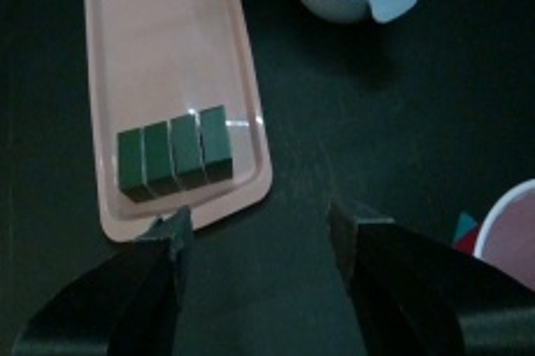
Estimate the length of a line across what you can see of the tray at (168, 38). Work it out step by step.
Physical span ~ 15.2 cm
Opposite edges: (92, 99), (255, 72)
Apparent span = sqrt((255 - 92)**2 + (99 - 72)**2) = 165 px
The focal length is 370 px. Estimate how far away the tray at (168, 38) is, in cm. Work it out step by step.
Depth = focal length * physical span / apparent span = 370 * 15.2 / 165 = 34.1 cm
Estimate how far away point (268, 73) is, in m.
0.348
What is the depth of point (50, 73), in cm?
35.5
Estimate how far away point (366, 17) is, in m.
0.322
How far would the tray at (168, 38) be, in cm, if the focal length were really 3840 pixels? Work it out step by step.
Depth = focal length * physical span / apparent span = 3840 * 15.2 / 165 = 353.7 cm
